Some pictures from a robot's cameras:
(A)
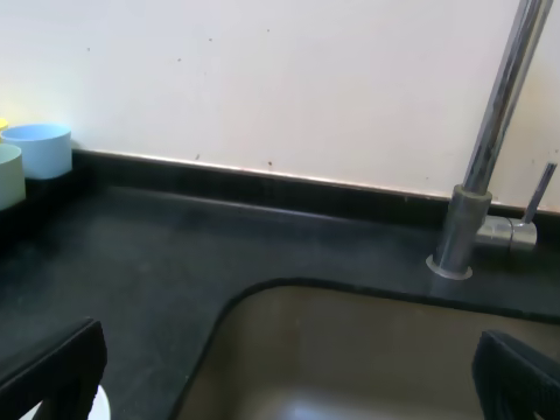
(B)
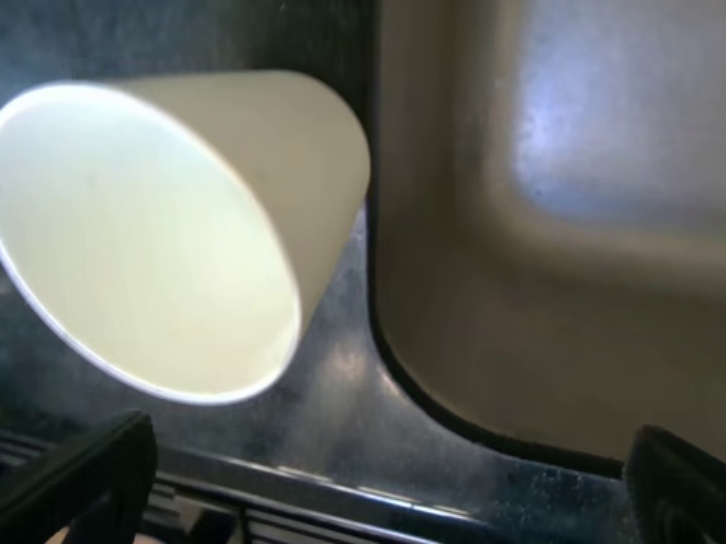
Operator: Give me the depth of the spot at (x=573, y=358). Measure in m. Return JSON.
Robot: {"value_m": 0.259}
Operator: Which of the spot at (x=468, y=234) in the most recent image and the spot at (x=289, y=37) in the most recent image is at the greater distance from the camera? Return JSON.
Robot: {"value": "spot at (x=468, y=234) in the most recent image"}
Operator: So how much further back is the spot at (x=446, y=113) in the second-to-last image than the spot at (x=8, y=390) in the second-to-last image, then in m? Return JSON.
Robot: {"value_m": 0.369}
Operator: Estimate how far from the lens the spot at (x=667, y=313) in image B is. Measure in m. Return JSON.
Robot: {"value_m": 0.288}
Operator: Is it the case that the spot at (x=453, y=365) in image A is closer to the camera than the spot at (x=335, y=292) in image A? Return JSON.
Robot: {"value": true}
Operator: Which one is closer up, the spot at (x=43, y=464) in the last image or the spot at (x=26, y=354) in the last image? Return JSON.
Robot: {"value": "spot at (x=43, y=464) in the last image"}
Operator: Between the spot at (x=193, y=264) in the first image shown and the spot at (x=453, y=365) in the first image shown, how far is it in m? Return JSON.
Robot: {"value_m": 0.261}
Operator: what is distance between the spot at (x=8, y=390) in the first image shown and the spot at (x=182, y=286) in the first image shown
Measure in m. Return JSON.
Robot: {"value_m": 0.306}
